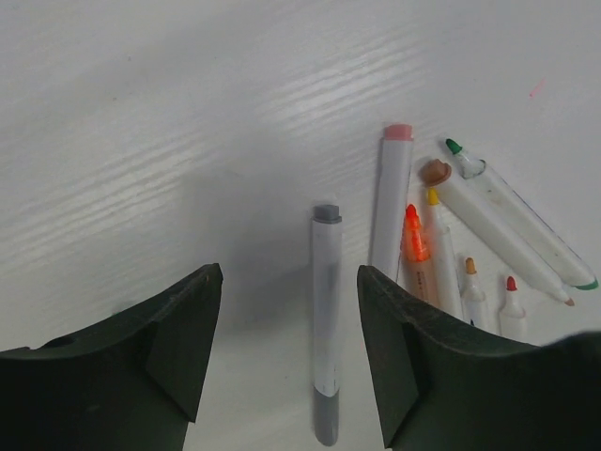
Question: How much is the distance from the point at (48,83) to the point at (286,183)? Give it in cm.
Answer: Roughly 10.0 cm.

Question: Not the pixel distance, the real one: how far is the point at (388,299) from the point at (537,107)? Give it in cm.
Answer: They're about 13.1 cm apart.

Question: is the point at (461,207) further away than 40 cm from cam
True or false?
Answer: False.

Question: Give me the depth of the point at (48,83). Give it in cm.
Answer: Somewhere near 13.9 cm.

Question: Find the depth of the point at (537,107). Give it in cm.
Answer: It's 16.8 cm away.

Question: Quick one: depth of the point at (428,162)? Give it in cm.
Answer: That's 16.6 cm.

